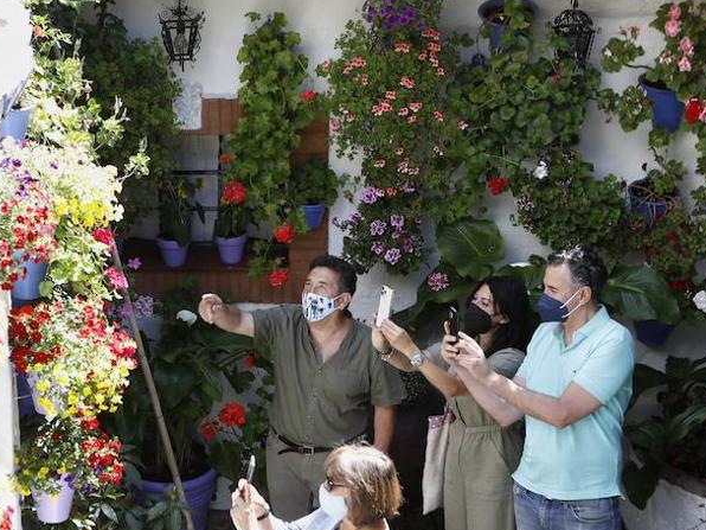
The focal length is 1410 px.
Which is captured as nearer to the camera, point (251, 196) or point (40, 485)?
point (40, 485)

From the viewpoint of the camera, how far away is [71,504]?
18.3 feet

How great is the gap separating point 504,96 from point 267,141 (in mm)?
1201

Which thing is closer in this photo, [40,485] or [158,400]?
[40,485]

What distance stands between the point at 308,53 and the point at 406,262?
120 centimetres

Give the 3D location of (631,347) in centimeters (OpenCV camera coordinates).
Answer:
(95, 29, 503)

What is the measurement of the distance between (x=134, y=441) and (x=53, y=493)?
1402mm

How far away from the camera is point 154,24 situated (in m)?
7.44

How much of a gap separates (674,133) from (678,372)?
1.21m

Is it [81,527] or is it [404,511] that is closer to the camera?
[81,527]

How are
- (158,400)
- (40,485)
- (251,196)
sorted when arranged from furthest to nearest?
(251,196)
(158,400)
(40,485)

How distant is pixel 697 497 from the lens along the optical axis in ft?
22.6

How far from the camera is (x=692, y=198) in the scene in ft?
24.3

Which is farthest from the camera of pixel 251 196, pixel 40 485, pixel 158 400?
pixel 251 196

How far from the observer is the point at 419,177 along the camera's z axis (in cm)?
730

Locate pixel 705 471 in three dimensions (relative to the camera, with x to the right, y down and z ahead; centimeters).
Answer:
(166, 99, 693)

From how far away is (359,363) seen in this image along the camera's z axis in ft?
18.8

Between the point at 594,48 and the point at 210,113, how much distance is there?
6.49 ft

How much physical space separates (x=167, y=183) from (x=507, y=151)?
1.77 meters

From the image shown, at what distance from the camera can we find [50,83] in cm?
618

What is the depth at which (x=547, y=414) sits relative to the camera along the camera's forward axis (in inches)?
198

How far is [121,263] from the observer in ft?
22.2

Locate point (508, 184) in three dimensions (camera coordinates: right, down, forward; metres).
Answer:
(0.77, -0.40, 7.33)
